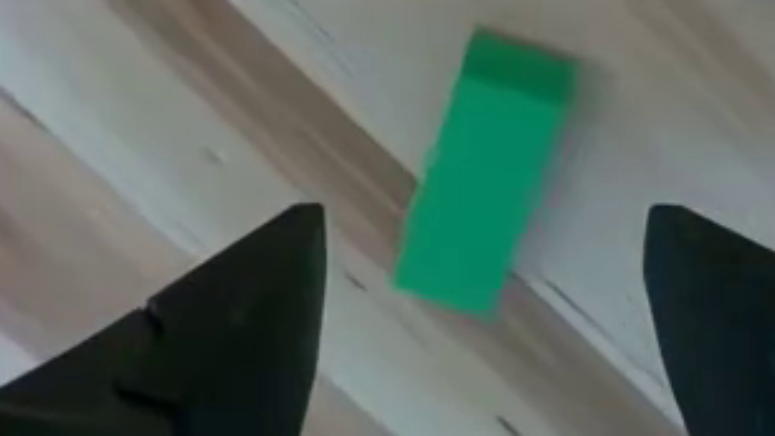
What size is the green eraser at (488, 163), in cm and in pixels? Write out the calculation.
Actual size ≈ 5.2 cm
Endpoints: (439, 306), (531, 43)
Size in the image = √((531 − 439)² + (306 − 43)²) = 279 px
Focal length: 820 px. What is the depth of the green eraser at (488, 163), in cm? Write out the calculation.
Distance = focal length × actual size ÷ size in the image = 820 × 5.2 ÷ 279 = 15.3 cm
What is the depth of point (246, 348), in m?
0.071
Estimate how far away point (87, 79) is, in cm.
15.4
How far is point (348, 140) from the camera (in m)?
0.152
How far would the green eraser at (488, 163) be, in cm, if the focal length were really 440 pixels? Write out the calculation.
Distance = focal length × actual size ÷ size in the image = 440 × 5.2 ÷ 279 = 8.2 cm
